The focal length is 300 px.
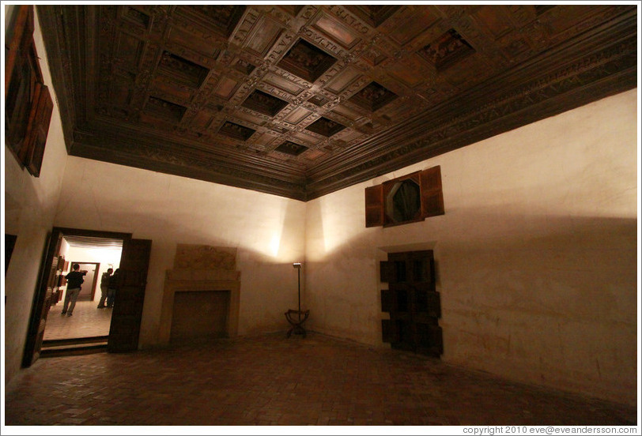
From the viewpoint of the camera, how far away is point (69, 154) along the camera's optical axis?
641 cm

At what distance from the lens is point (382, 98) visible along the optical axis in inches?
241

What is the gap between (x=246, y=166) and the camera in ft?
28.6

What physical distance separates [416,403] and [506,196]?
12.3ft

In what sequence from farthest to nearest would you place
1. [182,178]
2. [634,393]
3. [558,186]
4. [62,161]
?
[182,178]
[62,161]
[558,186]
[634,393]

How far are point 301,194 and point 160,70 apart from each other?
5.52 meters

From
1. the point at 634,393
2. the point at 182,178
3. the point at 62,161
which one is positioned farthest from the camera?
the point at 182,178

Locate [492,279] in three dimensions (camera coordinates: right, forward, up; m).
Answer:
(3.02, 5.23, -1.08)

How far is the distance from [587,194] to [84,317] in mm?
13693

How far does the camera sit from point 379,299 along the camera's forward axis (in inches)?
282

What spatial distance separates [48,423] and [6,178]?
263 centimetres

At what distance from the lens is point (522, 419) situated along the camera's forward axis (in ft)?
11.3

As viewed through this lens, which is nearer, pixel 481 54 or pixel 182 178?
pixel 481 54

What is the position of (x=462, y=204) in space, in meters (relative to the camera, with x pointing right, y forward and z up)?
(2.80, 5.88, 0.26)

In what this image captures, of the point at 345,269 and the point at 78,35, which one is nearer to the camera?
the point at 78,35

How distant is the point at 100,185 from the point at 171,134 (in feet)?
6.31

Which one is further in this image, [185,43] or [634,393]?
[185,43]

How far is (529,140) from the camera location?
5.13 meters

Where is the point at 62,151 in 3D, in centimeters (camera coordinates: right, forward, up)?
(-503, 576, 130)

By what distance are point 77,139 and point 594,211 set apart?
31.6ft

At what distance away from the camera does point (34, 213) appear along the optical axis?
4352mm

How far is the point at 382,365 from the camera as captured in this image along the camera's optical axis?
5.57m

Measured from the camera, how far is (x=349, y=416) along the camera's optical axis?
3473mm
